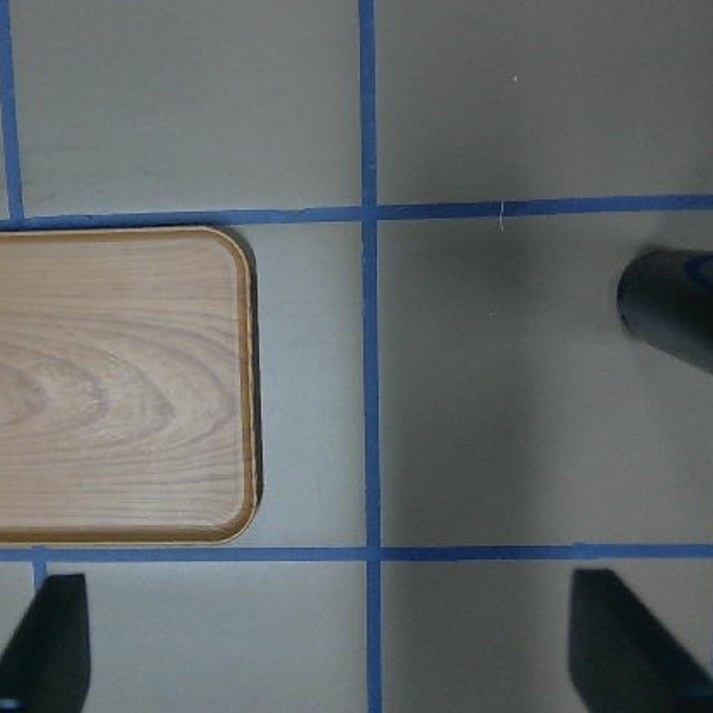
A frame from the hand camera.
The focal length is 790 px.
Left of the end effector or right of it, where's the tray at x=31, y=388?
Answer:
left
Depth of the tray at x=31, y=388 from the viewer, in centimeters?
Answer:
55.6 cm
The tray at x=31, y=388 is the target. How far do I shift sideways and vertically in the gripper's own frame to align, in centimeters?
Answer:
17.5 cm to the left and 4.2 cm down
